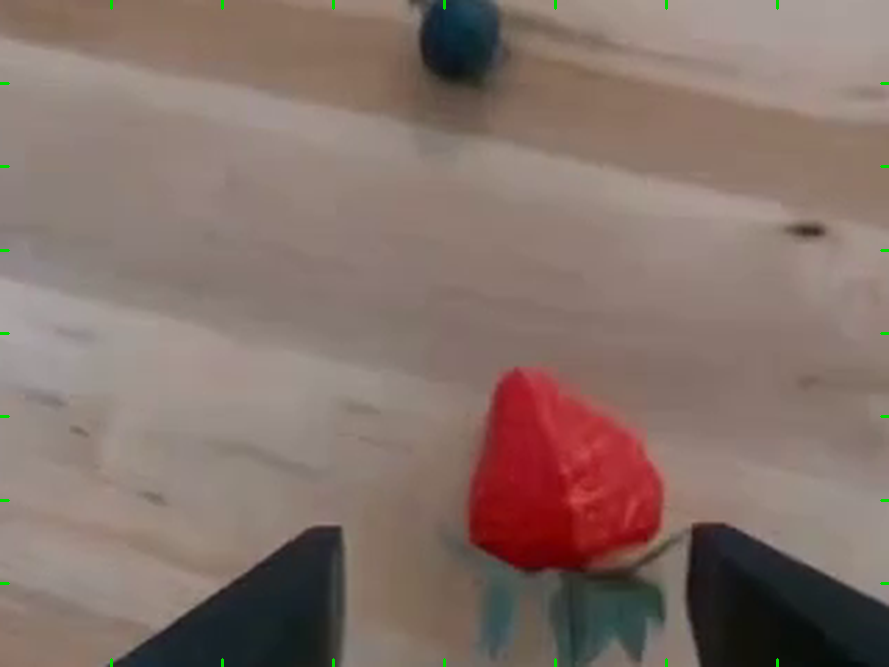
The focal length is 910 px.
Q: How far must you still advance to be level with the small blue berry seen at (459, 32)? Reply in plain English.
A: Something like 6.9 cm.
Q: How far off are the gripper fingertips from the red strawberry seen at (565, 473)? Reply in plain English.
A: I estimate 3.0 cm.
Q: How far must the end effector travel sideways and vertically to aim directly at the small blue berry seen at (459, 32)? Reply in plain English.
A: Move the gripper 0.8 cm to the left and 6.2 cm up.
